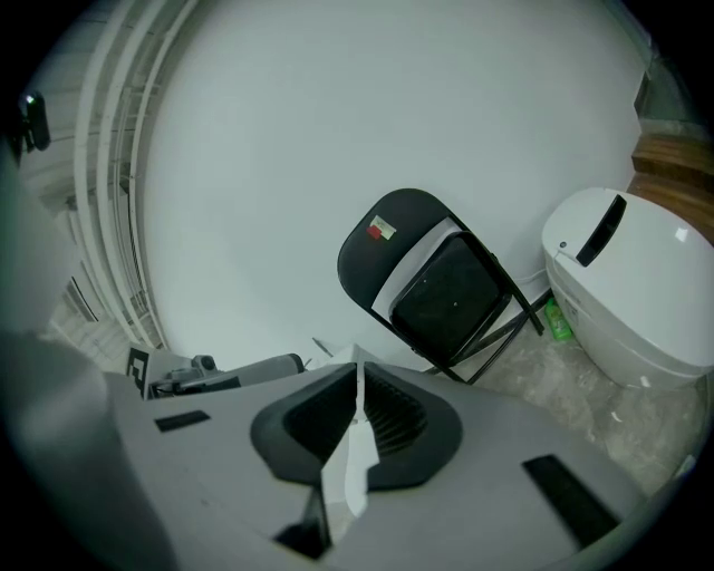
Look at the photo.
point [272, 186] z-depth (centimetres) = 59.2
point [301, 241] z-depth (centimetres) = 69.0
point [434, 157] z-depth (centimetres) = 47.1
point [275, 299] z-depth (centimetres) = 86.6
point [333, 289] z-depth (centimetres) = 78.2
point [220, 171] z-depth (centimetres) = 57.3
